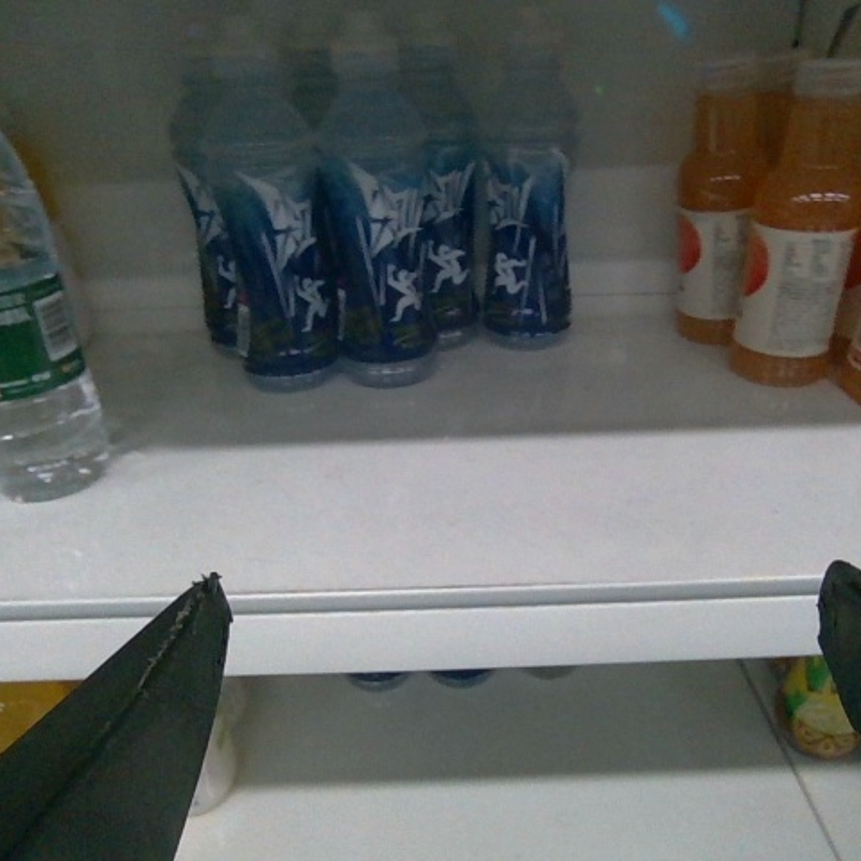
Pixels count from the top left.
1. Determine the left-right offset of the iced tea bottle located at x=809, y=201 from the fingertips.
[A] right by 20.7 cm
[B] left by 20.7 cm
[A] right by 20.7 cm
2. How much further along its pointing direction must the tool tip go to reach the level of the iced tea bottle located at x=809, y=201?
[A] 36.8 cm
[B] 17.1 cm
[A] 36.8 cm
